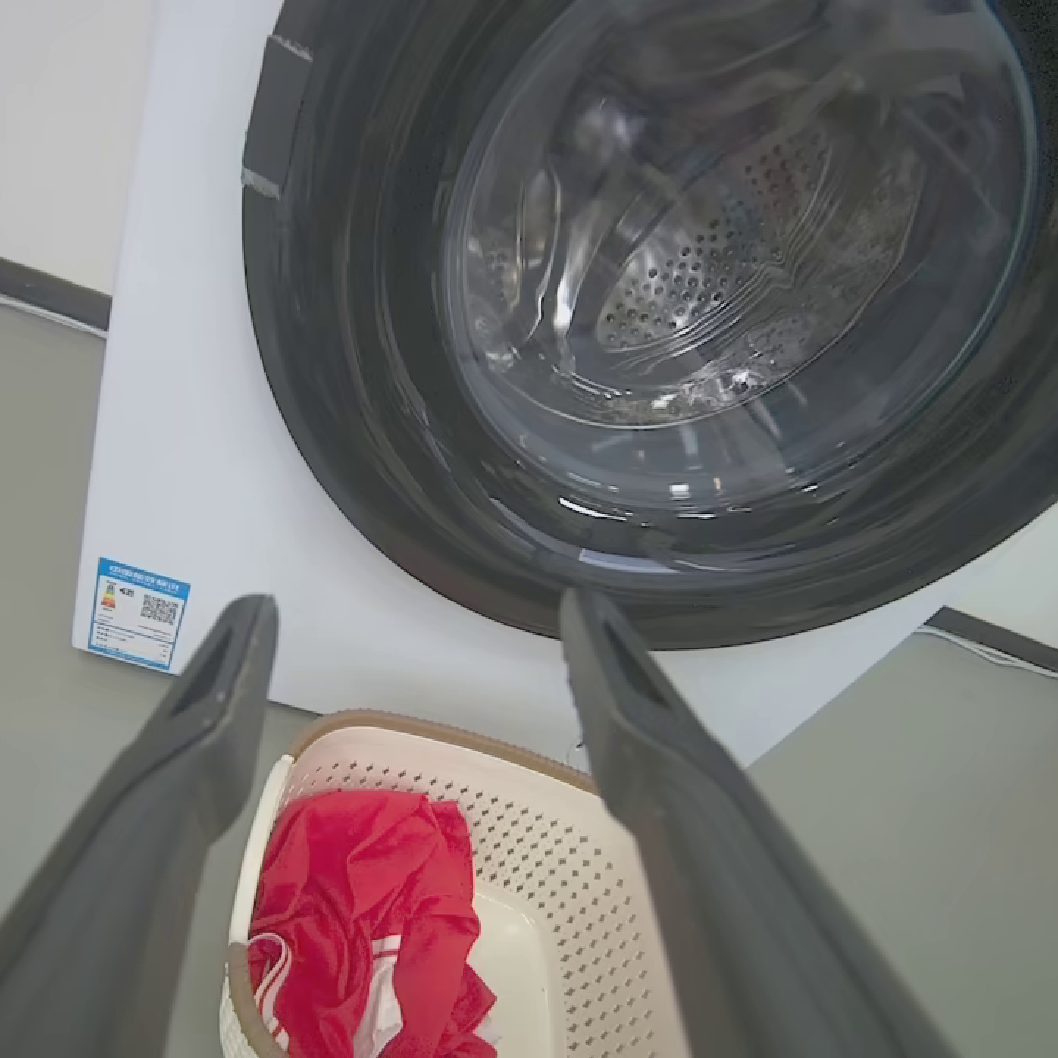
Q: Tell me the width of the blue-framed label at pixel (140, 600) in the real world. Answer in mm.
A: 68 mm
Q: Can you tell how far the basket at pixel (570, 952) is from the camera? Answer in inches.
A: 21.3 in
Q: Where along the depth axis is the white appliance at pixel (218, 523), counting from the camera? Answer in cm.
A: 49.7 cm
